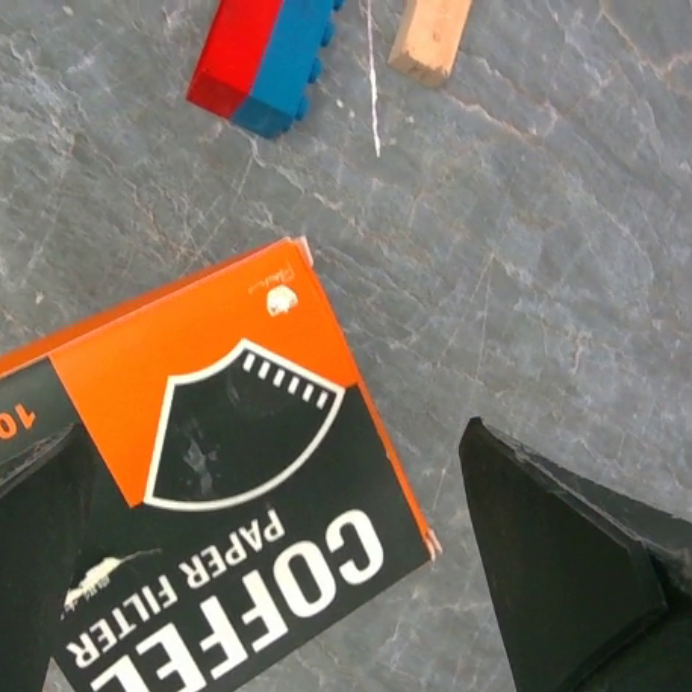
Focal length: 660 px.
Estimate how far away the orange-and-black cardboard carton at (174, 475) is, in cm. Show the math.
Actual size ≈ 13.4 cm
Edges: (104, 314), (259, 671)
Size in the image = √((259 - 104)² + (671 - 314)²) = 389 px
Distance from the camera = focal length · actual size / size in the image = 660 · 13.4 / 389 = 22.7 cm
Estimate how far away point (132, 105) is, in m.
0.256
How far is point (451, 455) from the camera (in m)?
0.313
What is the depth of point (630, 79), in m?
0.338
